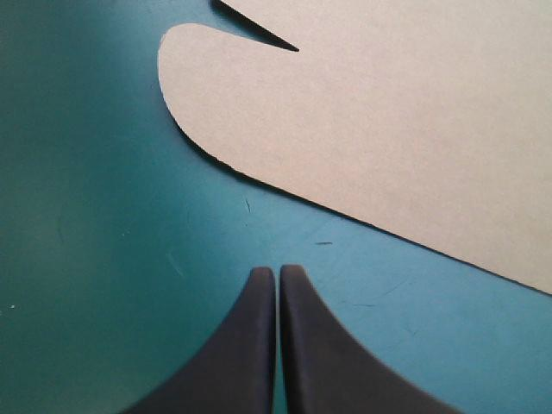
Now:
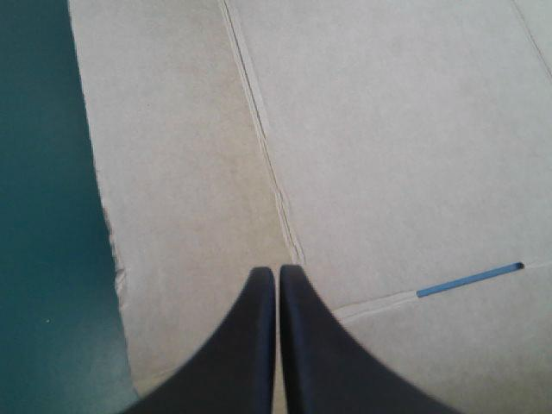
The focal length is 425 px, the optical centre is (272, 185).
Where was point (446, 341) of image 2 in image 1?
[406, 276]
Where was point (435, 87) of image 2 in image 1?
[365, 64]
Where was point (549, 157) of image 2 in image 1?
[473, 107]
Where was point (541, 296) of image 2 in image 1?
[487, 224]
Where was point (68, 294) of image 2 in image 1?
[33, 280]
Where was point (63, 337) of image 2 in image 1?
[28, 322]
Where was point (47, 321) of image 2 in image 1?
[12, 308]
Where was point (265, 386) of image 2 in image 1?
on the gripper
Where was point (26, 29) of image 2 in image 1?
out of view
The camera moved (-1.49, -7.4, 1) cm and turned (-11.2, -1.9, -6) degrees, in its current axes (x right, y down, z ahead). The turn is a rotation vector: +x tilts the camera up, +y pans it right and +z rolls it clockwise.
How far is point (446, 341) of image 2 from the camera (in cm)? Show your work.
Match in image 1: (406, 276)
Lens distortion: small
Without the rotation = (406, 276) rotated by (11.2, 1.9, 6) degrees = (412, 206)
Disparity in y = 206 - 341 = -135 px
Pixels from centre = 206 - 185 = 21 px
Depth = (focal length * move down - pixels from centre * move ahead) / disparity = (425 * (-7.4) - 21 * 1) / (-135) = (-3145 - 21) / (-135) = -3166 / (-135) = 23.5 cm
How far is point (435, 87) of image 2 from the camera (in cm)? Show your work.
Match in image 1: (365, 64)
Lens distortion: small
Without the rotation = (365, 64) rotated by (11.2, 1.9, 6) degrees = (406, -21)
Disparity in y = -21 - 87 = -108 px
Pixels from centre = -21 - 185 = -206 px
Depth = (focal length * move down - pixels from centre * move ahead) / disparity = (425 * (-7.4) - (-206) * 1) / (-108) = (-3145 - (-206)) / (-108) = -2939 / (-108) = 27.2 cm
